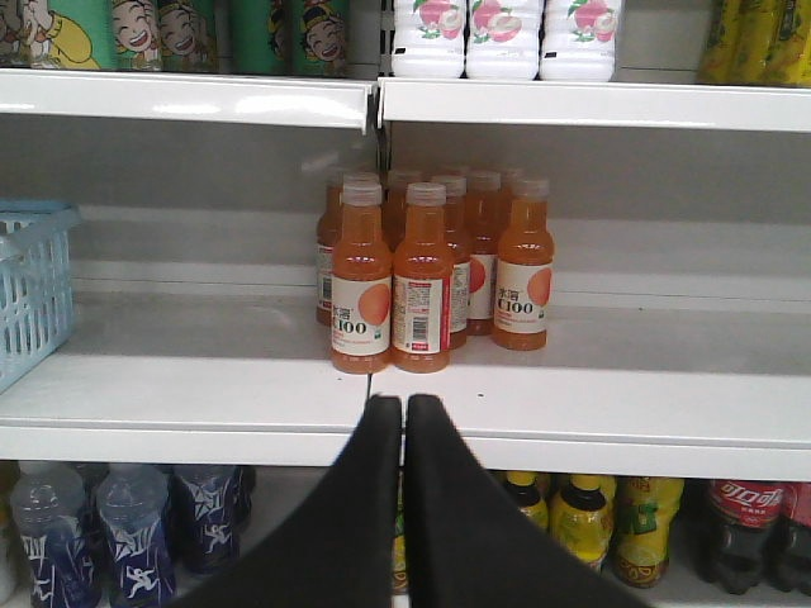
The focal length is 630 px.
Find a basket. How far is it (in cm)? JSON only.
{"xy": [34, 266], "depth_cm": 62.2}
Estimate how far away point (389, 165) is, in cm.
84.7
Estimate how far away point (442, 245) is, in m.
0.639
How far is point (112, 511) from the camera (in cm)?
66.3
